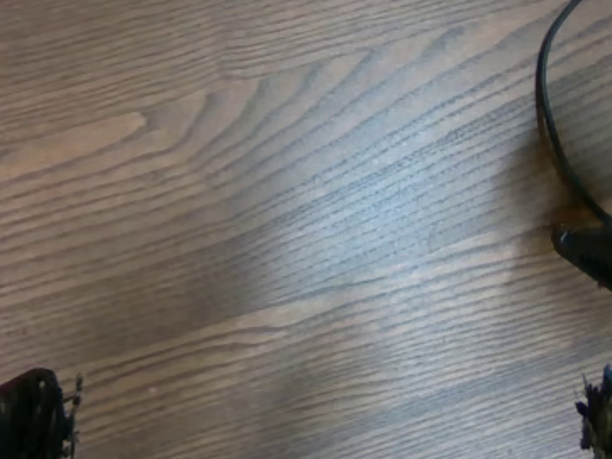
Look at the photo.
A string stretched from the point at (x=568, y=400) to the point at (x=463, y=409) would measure 2.3 inches.
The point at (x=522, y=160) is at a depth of 12.0 inches.
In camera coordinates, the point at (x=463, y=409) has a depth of 11.7 inches.
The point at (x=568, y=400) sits 11.7 inches from the camera.
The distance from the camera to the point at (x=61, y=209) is 11.9 inches.
